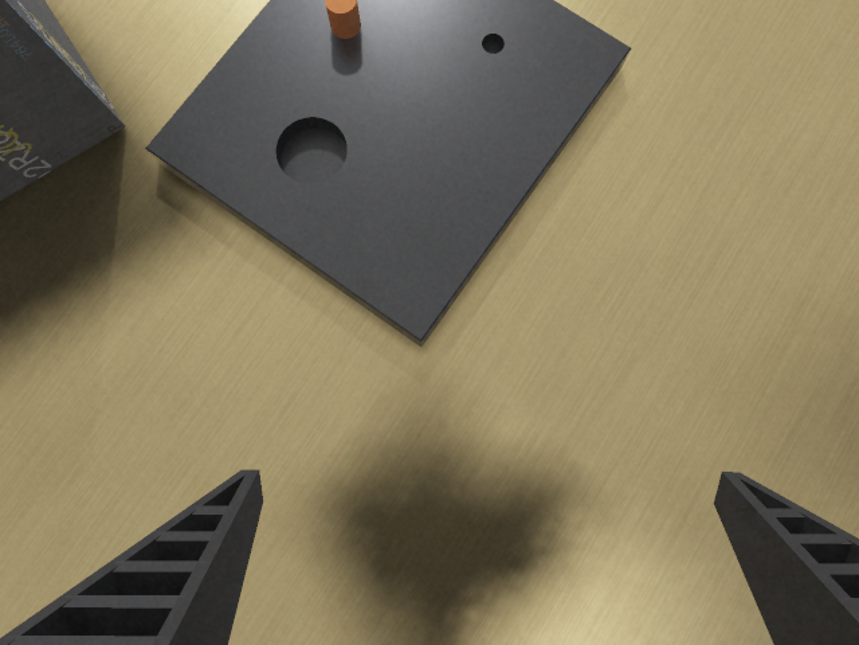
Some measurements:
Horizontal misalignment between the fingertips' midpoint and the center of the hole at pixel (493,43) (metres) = 0.125
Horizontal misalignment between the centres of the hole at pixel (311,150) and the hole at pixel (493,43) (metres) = 0.064
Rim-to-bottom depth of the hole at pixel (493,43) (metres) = 0.004
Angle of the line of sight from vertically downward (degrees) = 11
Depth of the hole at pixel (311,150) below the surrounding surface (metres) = 0.007
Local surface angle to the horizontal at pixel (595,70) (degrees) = 0
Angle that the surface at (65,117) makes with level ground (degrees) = 90
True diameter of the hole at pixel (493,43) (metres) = 0.007
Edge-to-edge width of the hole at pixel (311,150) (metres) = 0.021
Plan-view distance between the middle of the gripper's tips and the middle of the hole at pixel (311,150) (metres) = 0.100
